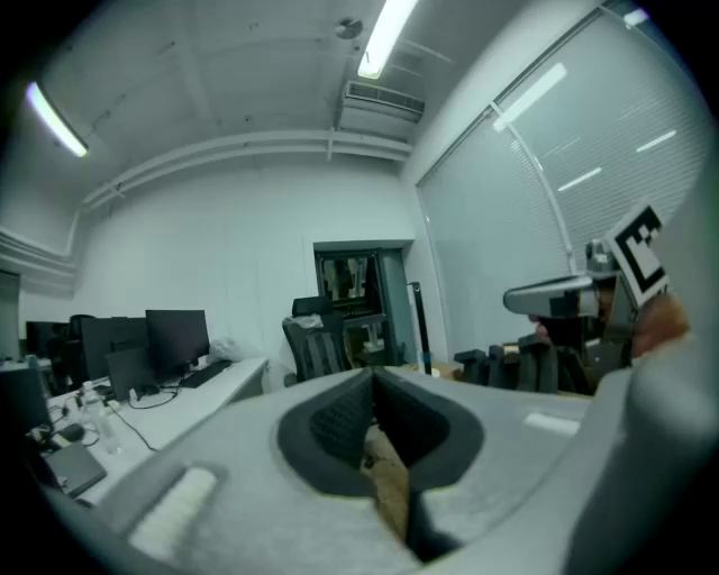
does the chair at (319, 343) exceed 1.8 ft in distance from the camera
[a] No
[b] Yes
b
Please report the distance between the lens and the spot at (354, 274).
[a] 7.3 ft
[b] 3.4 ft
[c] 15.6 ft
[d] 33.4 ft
a
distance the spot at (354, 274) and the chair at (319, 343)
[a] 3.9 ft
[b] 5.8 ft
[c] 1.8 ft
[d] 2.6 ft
a
